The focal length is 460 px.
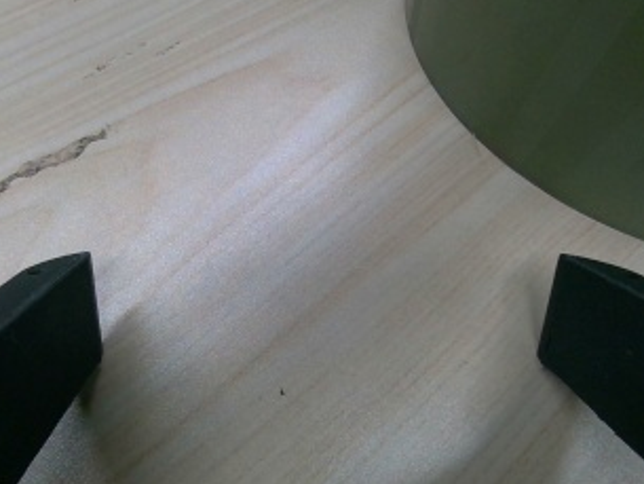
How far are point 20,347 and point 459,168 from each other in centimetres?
10.4

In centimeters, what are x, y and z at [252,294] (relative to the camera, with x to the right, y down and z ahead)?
(-1.6, 1.2, 10.1)

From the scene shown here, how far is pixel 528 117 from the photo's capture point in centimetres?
10.9

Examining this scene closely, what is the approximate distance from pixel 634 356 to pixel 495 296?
0.035m

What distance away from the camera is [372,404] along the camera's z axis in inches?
3.68

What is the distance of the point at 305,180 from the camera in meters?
0.115

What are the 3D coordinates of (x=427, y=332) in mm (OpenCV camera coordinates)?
(22, 19, 101)

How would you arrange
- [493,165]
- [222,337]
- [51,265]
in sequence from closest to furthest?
1. [51,265]
2. [222,337]
3. [493,165]

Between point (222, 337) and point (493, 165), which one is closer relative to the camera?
point (222, 337)

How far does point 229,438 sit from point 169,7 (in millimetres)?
128

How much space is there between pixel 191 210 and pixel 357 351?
0.167 ft

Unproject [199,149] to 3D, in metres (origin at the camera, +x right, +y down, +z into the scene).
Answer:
(-0.032, -0.024, 0.117)

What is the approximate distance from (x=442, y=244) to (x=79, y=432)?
88mm

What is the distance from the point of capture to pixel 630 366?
0.073m

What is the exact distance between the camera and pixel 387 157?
121 mm

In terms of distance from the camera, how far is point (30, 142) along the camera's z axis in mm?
113

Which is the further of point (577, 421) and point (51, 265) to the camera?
point (577, 421)

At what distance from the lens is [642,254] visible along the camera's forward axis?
115 millimetres

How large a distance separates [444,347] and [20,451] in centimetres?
7.9

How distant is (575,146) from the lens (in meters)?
0.106

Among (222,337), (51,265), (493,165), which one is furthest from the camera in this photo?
(493,165)

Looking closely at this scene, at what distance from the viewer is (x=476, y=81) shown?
0.116 meters
